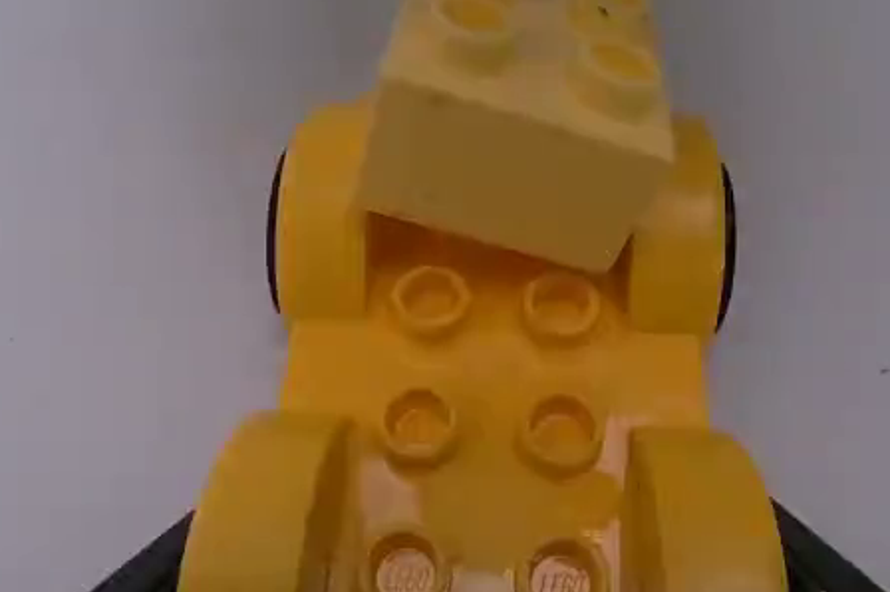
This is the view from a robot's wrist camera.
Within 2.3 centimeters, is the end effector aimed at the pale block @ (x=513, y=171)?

No.

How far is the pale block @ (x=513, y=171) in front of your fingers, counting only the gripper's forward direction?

1.1 centimeters.

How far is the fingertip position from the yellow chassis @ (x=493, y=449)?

1.5 centimeters.

